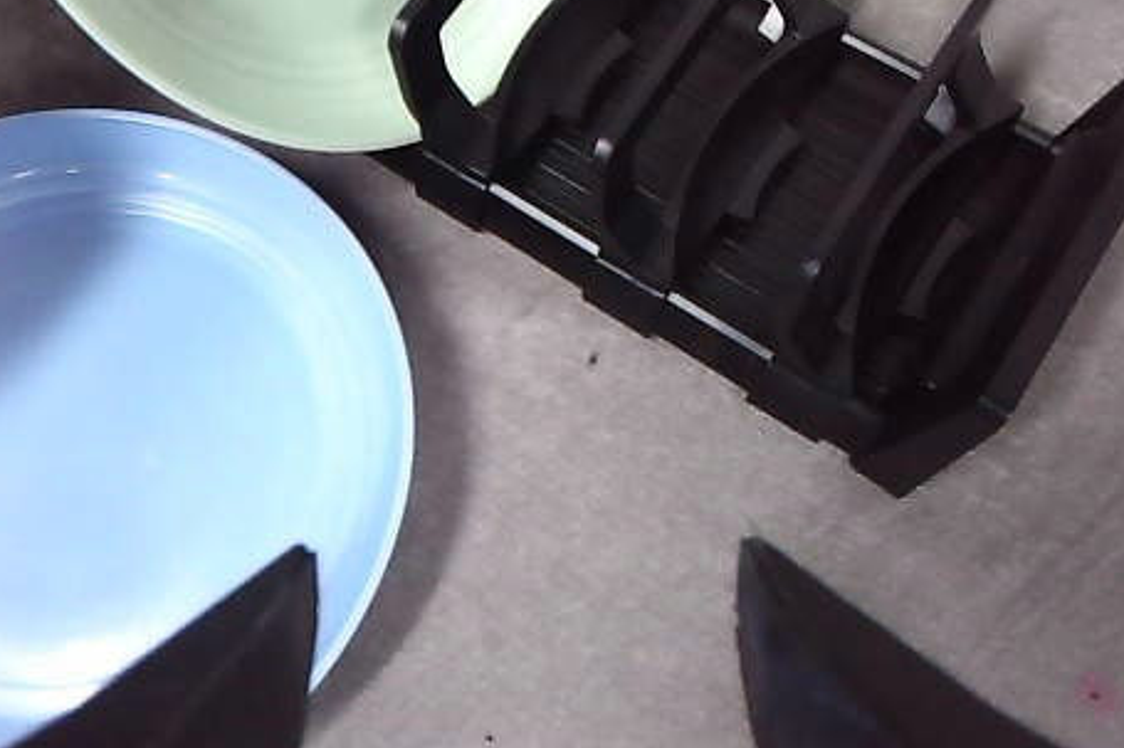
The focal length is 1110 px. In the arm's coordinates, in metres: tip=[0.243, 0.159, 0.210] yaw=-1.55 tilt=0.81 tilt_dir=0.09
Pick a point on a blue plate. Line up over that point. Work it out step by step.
Blue plate: pixel (35, 440)
Spot straight below the gripper: (570, 724)
Gap right in the image ≈ -0.149 m
Gap up in the image ≈ 0.074 m
Image right, in the arm's axes = (cos(yaw), sin(yaw)) = (cos(-1.55), sin(-1.55)) = (0.021, -1.000)
Image up, in the arm's axes = (-sin(yaw), cos(yaw)) = (1.000, 0.021)
Move = gap right · image right + gap up · image up = -0.149 · (0.021, -1.000) + 0.074 · (1.000, 0.021) = (0.071, 0.151) m
Goal = tip + move = (0.243, 0.159) + (0.071, 0.151) = (0.314, 0.310) m
Distance to move = √(0.071² + 0.151²) = 0.167 m
Lined up before the move (within 0.02 m)? 0.167 ≥ 0.02, so no
